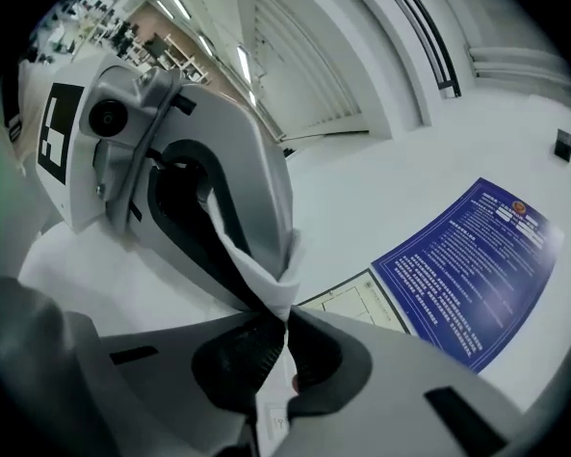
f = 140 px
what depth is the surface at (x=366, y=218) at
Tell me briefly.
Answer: The surface at (x=366, y=218) is at a depth of 414 millimetres.
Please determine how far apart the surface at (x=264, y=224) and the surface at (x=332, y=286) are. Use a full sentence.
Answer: The surface at (x=332, y=286) lies at a distance from the surface at (x=264, y=224) of about 316 millimetres.
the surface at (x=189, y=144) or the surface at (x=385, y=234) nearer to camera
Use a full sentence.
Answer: Weighing the surface at (x=189, y=144) against the surface at (x=385, y=234) for camera distance, the nearer is the surface at (x=189, y=144).
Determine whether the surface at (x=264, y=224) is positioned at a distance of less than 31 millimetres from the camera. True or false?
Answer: False.
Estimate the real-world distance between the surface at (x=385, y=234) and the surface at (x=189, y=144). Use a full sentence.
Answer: The segment joining the surface at (x=385, y=234) and the surface at (x=189, y=144) has a length of 416 millimetres.
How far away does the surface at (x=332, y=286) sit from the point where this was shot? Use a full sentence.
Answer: The camera is separated from the surface at (x=332, y=286) by 326 millimetres.
